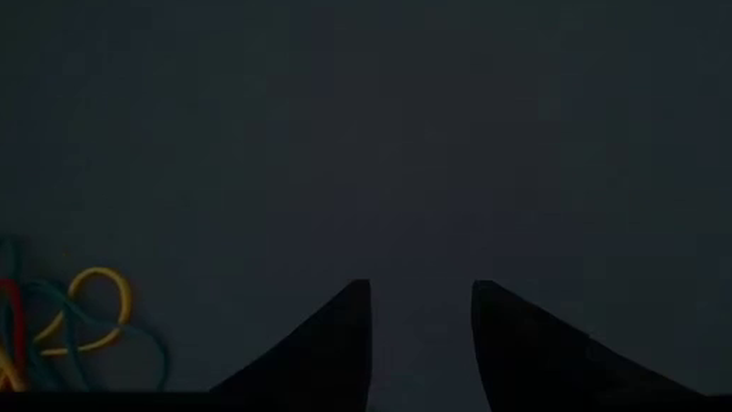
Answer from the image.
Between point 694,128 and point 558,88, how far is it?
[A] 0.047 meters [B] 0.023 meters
A
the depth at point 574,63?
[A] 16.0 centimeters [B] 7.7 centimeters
A
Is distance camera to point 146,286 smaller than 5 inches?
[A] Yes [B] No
B
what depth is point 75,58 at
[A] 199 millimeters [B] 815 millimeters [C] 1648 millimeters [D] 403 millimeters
A
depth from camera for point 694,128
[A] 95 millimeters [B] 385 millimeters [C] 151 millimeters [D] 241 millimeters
C
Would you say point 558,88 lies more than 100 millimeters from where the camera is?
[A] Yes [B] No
A
